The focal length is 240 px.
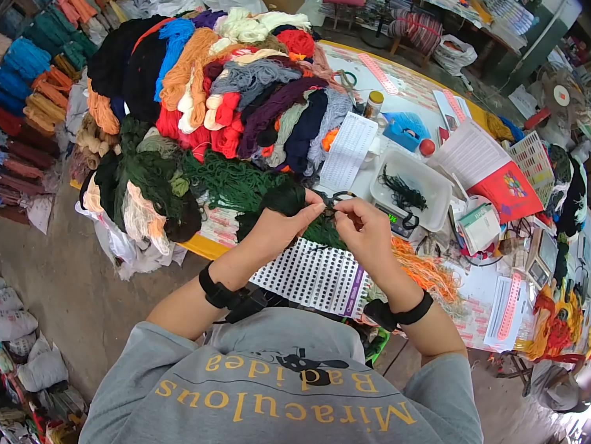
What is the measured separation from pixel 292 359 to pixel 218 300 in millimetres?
135

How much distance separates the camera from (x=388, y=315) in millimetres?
348

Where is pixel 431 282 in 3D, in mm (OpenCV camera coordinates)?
(491, 215, 755)

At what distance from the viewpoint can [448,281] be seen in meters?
0.778

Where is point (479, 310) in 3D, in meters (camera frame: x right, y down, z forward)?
(0.813, 0.381, 0.778)

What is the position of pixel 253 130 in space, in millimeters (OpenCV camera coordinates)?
(-118, -261, 649)

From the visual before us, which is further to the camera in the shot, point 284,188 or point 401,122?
point 401,122

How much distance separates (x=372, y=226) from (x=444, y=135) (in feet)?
3.086

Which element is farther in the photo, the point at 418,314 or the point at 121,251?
the point at 121,251

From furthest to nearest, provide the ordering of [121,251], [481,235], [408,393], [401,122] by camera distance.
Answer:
[121,251]
[401,122]
[481,235]
[408,393]

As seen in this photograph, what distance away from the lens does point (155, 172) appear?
0.709m

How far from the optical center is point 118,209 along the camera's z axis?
751mm

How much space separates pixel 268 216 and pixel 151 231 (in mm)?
652

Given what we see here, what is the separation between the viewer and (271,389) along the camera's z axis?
0.216m

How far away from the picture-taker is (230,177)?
79.9 cm

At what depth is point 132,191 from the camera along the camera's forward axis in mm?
707

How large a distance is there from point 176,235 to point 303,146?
0.533m

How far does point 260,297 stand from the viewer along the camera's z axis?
35.2 centimetres

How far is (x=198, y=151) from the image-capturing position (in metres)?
0.750

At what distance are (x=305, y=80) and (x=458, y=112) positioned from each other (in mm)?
848

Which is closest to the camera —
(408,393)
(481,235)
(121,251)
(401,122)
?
(408,393)

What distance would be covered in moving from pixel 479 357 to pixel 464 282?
129.3 centimetres

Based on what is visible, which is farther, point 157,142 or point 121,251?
point 121,251
